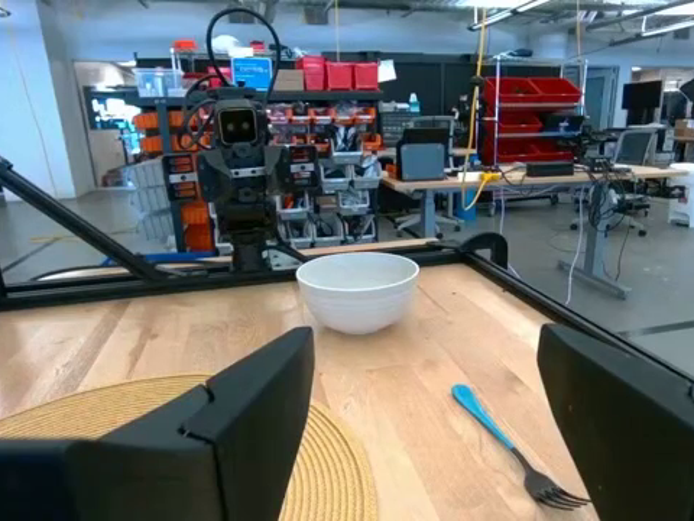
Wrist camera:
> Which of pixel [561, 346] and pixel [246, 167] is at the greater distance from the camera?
It would be pixel [246, 167].
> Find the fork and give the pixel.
[508, 440]
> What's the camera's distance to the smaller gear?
I don't see the smaller gear anywhere in the frame.
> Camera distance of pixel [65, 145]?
It's roughly 4.92 m from the lens.
